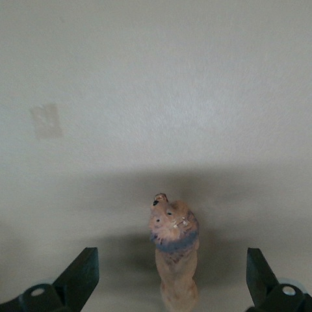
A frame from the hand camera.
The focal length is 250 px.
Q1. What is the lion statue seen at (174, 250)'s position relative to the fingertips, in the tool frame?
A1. Approximately 0.001 m right, 0.004 m up and 0.003 m back.

